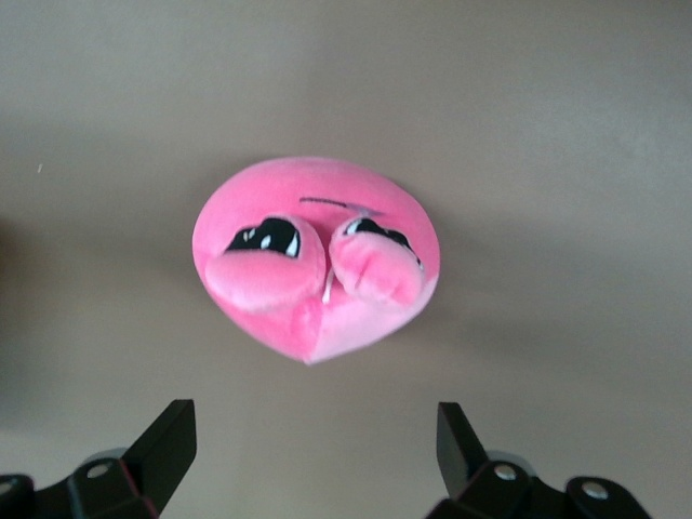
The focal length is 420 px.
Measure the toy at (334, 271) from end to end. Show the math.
Real size ≈ 15.7 cm
Opposite edges: (236, 173), (393, 330)
Size in pixels = sqrt((393 - 236)^2 + (330 - 173)^2) = 222 px
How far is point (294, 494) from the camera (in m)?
0.484
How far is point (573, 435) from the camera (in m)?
0.452
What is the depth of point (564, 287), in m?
0.399
